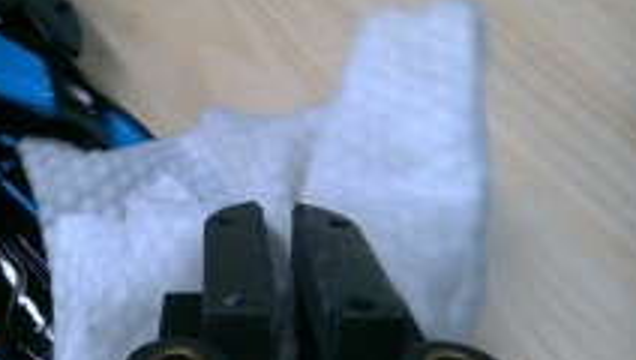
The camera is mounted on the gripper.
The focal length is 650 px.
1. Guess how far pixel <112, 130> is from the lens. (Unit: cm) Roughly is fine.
About 14cm
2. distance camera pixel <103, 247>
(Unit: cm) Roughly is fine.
About 10cm
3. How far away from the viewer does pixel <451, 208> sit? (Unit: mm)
About 118mm
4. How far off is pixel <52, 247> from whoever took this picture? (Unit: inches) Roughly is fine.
About 4in
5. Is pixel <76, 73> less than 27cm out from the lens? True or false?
True
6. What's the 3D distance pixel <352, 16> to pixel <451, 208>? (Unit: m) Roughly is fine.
About 0.09m
